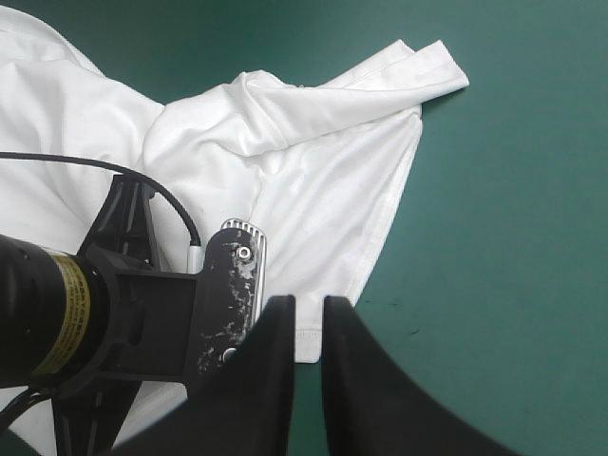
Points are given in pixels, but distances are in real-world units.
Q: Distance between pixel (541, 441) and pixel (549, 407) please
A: About 2.3 cm apart.
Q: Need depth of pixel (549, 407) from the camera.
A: Around 32.2 cm.
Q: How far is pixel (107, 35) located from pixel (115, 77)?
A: Looks like 4.0 cm.
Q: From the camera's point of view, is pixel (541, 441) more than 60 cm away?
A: No.
